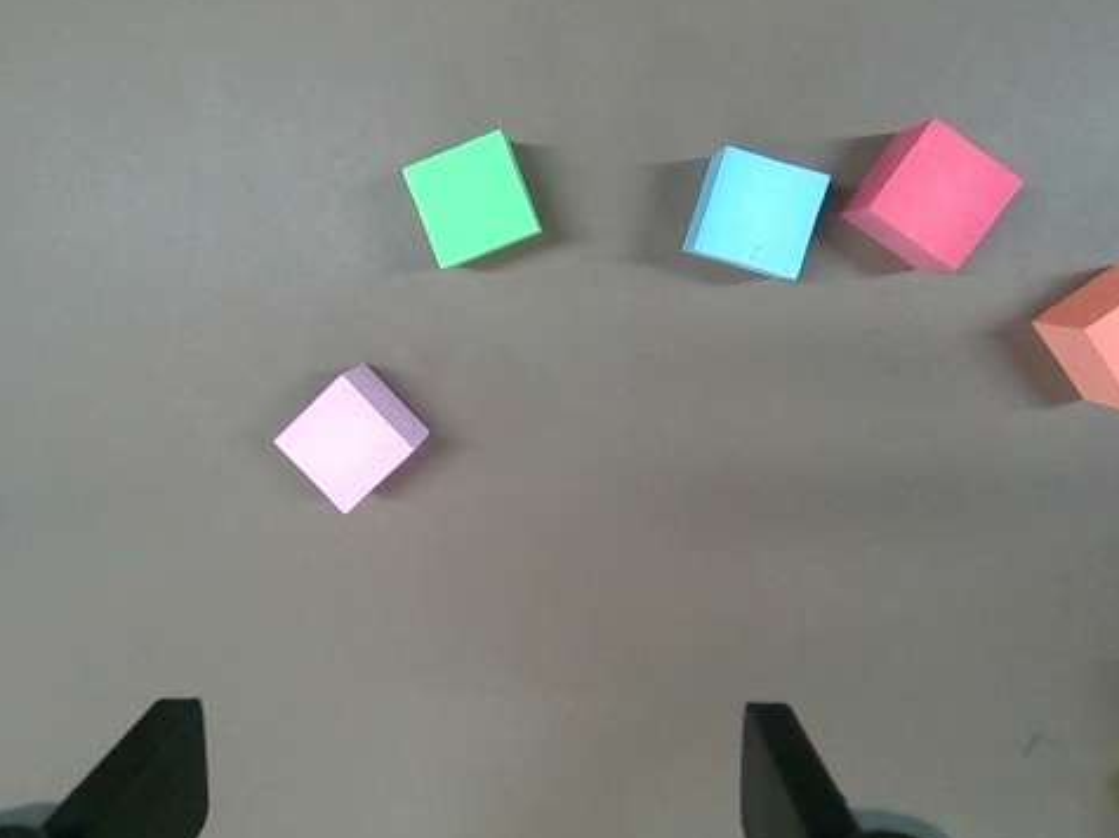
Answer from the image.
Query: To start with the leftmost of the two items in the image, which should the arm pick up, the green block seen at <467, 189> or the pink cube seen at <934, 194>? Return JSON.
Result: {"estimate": "the green block"}
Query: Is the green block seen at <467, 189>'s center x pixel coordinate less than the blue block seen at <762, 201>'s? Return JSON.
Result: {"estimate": "yes"}
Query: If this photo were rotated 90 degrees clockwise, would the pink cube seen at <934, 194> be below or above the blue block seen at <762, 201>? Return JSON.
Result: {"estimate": "below"}
